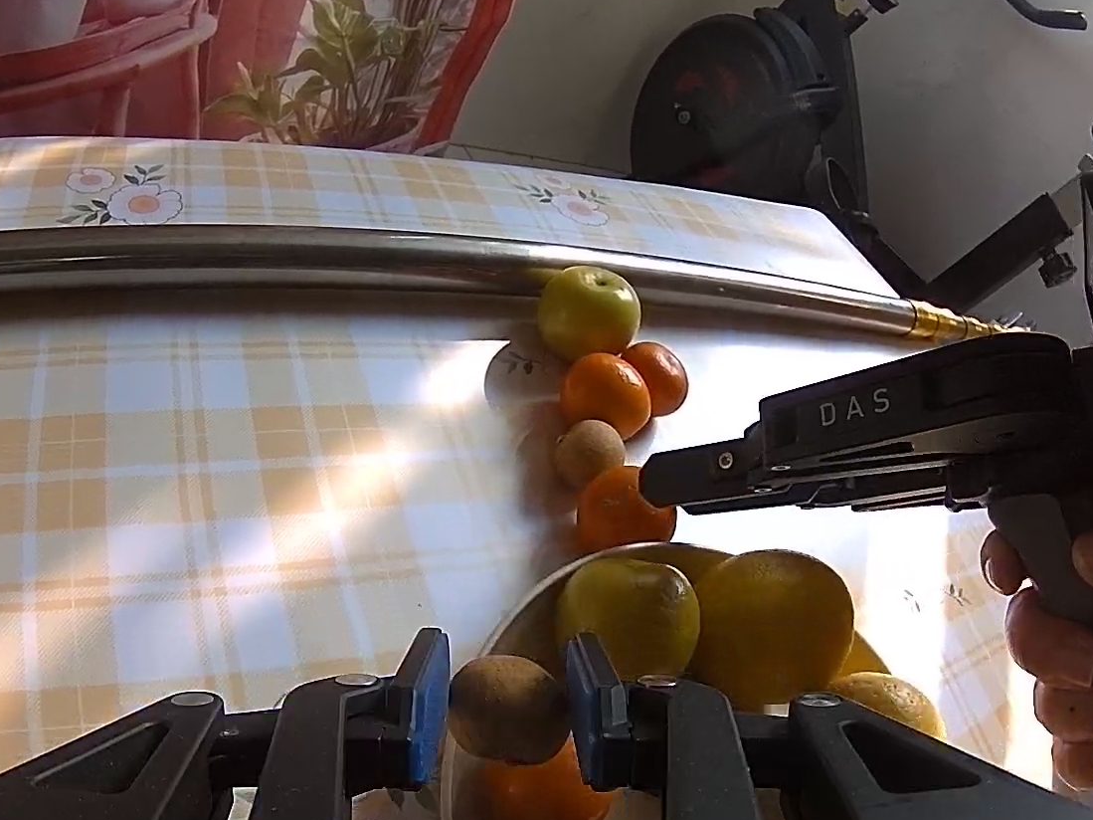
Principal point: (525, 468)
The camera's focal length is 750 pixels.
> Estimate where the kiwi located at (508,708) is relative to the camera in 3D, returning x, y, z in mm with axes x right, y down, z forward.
[1, 44, 134]
